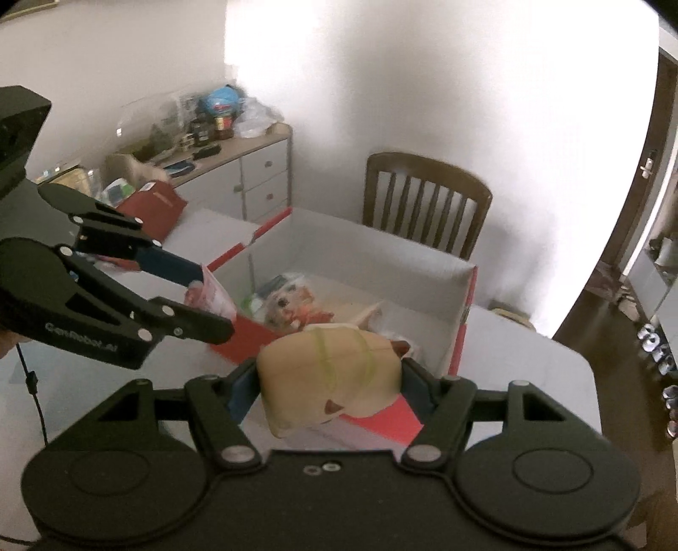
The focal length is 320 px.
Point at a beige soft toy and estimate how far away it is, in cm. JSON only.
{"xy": [318, 374], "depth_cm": 11.8}
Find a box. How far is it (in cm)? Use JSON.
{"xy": [422, 285], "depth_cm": 42.5}
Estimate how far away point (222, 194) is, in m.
0.92
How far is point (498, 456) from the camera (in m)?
0.05
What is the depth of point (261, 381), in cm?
12.2
